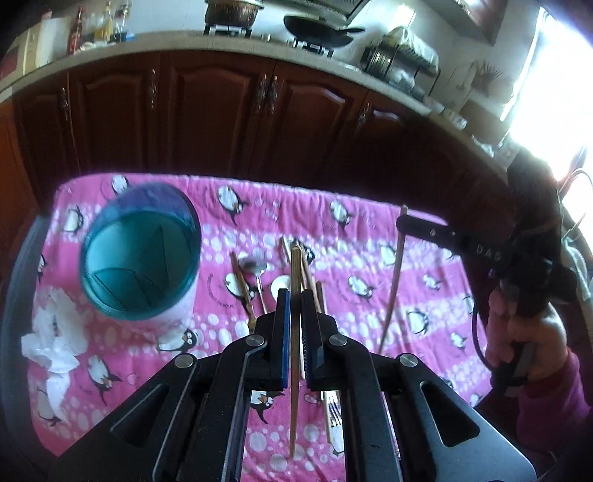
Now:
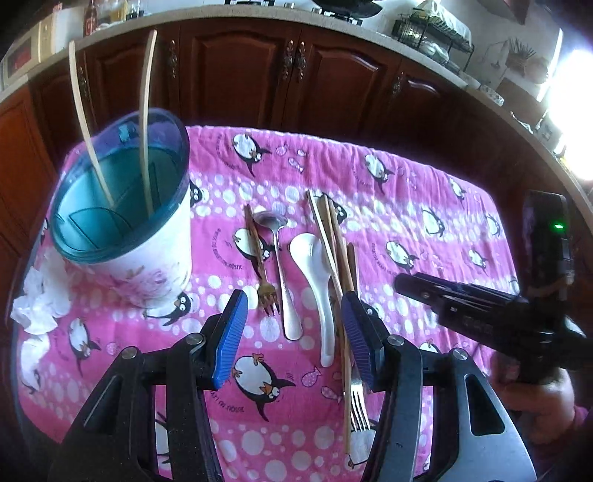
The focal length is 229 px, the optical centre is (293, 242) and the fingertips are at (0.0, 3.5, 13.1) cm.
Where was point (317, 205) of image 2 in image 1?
[289, 249]
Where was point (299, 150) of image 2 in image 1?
[274, 201]
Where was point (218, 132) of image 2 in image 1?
[204, 184]
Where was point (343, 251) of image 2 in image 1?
[313, 287]
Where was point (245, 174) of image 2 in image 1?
[229, 223]
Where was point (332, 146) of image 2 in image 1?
[302, 196]
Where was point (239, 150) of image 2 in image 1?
[223, 202]
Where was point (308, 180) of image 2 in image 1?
[282, 227]
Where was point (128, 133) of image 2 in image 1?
[140, 200]
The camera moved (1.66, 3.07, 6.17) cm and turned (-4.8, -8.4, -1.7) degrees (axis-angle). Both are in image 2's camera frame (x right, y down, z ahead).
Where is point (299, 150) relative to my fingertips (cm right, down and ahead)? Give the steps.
Same point in image 1: (274, 201)
Lens distortion: too large to triangulate
Depth by eye ≈ 29.9 cm
Right of the camera ≈ 0.9 cm
Down from the camera ≈ -12.7 cm
From the fingertips = (right, down, depth) - fingertips = (0.9, -12.7, 29.9) - (0.0, 3.5, 13.1) = (0.9, -16.2, 16.8) cm
Is that point where the fingertips would close? no
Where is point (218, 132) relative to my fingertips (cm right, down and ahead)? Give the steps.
Same point in image 1: (204, 184)
Lens distortion: too large to triangulate
Depth by eye ≈ 28.2 cm
Right of the camera ≈ -10.4 cm
Down from the camera ≈ -15.4 cm
From the fingertips = (right, down, depth) - fingertips = (-10.4, -15.4, 28.2) - (0.0, 3.5, 13.1) = (-10.4, -18.9, 15.1) cm
Is that point where the fingertips would close? no
